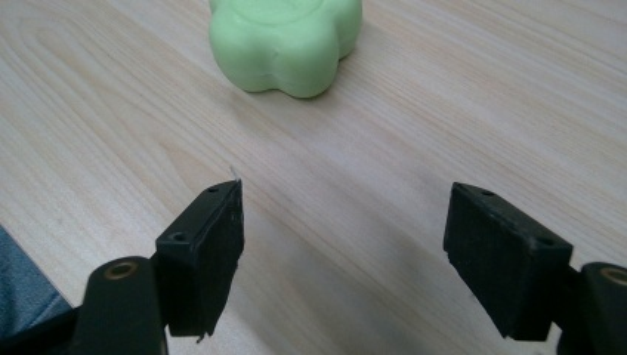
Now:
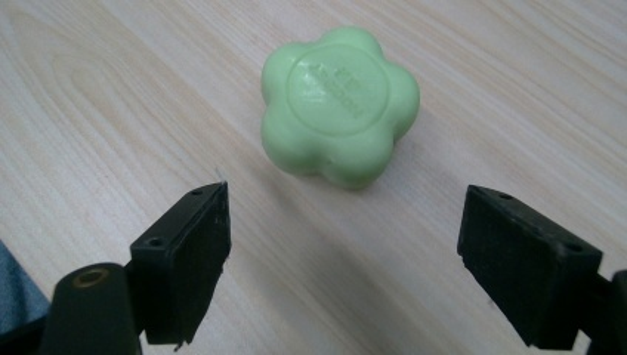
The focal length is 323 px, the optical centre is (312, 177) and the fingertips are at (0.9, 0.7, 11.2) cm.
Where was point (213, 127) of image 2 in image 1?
[173, 64]
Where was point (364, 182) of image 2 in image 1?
[317, 87]
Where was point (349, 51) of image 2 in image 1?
out of view
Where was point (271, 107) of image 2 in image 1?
[215, 13]
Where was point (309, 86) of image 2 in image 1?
out of view
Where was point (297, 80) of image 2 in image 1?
out of view
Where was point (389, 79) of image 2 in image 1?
out of view
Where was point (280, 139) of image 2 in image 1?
[226, 38]
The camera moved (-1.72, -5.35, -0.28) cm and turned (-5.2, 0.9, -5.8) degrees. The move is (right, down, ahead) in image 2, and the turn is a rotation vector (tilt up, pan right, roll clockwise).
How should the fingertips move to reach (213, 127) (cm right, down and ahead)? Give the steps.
Match in image 1: (173, 64)
Lens distortion: small
With the camera's turn undone = (173, 64) rotated by (5.2, -0.9, 5.8) degrees = (176, 14)
Shift in y = 14 - 127 = -113 px
Pixels from centre = 14 - 177 = -163 px
Depth = (focal length * move down - pixels from centre * move ahead) / shift = (323 * (-5.35) - (-163) * (-0.28)) / (-113) = (-1728.05 - 45.64) / (-113) = -1773.69 / (-113) = 15.7 cm
Right of the camera = (x - centre x) * depth / focal length = (213 - 312) * 15.7 / 323 = -4.8 cm
Down from the camera = (y - centre y) * depth / focal length = (127 - 177) * 15.7 / 323 = -2.4 cm
From the fingertips = (right, down, depth) - fingertips = (-4.8, -2.4, 15.7) - (0.9, 0.7, 11.2) = (-5.7, -3.1, 4.5) cm
Between the fingers? no
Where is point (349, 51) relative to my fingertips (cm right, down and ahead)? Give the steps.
Match in image 1: out of view, so can't triangulate
Depth by eye: about 12.6 cm
Right of the camera = (x - centre x) * depth / focal length = (349 - 312) * 12.6 / 323 = 1.4 cm
Down from the camera = (y - centre y) * depth / focal length = (51 - 177) * 12.6 / 323 = -4.9 cm
From the fingertips = (right, down, depth) - fingertips = (1.4, -4.9, 12.6) - (0.9, 0.7, 11.2) = (0.5, -5.6, 1.4) cm
Between the fingers? no
